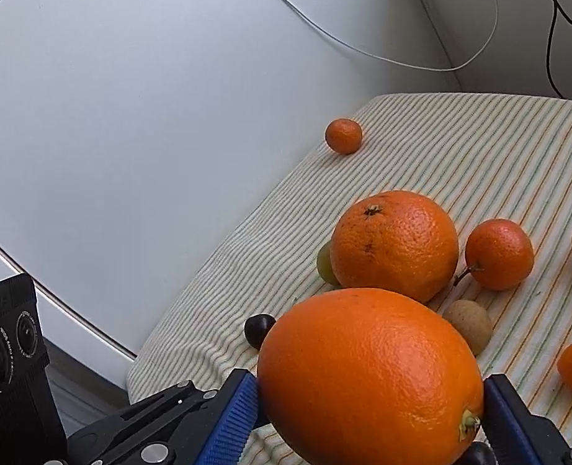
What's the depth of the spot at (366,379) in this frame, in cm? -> 8.7 cm
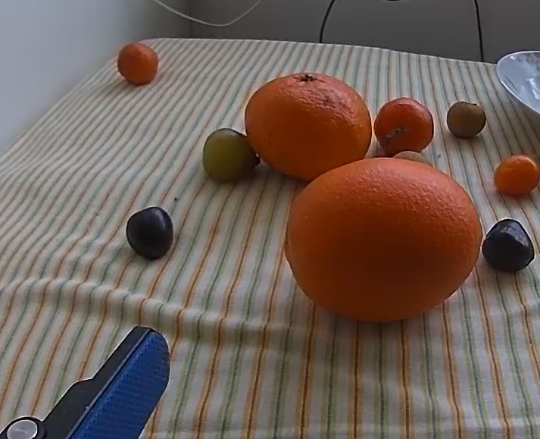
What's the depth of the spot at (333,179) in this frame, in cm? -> 16.8 cm
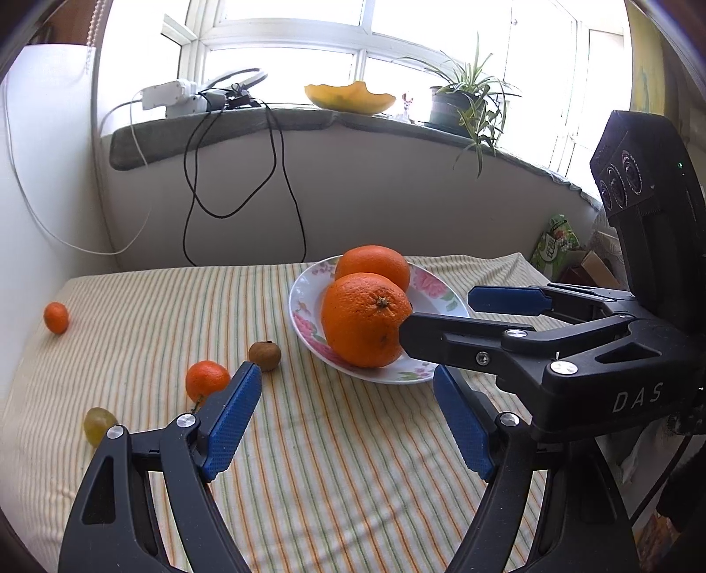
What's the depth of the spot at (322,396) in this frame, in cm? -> 20.4 cm
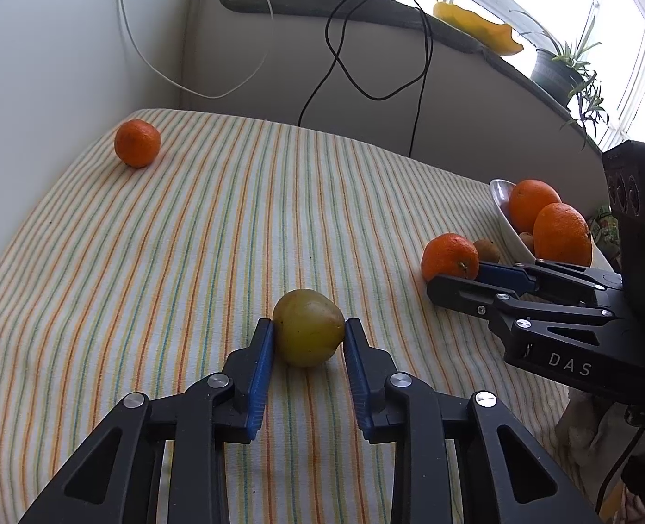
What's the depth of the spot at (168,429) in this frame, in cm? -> 6.1 cm
